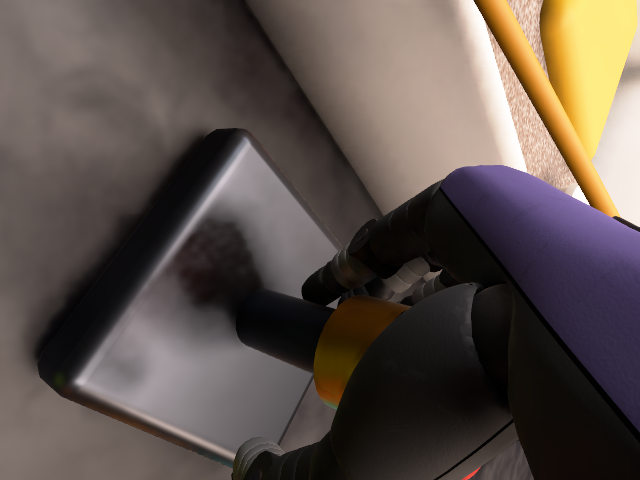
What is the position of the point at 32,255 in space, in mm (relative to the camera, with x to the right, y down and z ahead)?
(-99, 5, 161)

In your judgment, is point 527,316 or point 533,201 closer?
point 527,316

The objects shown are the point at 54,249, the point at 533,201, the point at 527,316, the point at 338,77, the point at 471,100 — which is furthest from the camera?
the point at 338,77

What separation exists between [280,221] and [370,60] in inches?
3.12

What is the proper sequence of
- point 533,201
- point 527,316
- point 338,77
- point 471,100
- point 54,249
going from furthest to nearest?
1. point 338,77
2. point 471,100
3. point 54,249
4. point 533,201
5. point 527,316

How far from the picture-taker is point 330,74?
0.219 metres

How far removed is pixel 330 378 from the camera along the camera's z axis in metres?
0.151

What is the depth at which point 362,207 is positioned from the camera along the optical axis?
0.980 ft

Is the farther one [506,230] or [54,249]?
[54,249]

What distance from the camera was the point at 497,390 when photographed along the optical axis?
0.078 metres

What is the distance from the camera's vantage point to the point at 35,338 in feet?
0.540

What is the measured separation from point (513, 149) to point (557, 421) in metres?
0.173

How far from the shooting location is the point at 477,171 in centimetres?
11.7

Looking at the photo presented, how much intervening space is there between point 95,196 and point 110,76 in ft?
0.146

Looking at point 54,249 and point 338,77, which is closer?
point 54,249

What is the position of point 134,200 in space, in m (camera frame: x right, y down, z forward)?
(-0.074, -0.016, 0.185)

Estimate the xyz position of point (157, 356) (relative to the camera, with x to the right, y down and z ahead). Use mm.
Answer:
(-59, 42, 170)

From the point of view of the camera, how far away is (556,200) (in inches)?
3.67

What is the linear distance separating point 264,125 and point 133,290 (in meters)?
0.107

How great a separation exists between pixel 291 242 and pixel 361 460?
134mm

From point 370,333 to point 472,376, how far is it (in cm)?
7.1

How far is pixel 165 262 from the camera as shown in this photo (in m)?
0.168

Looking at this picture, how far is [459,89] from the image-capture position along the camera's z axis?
19.0 cm
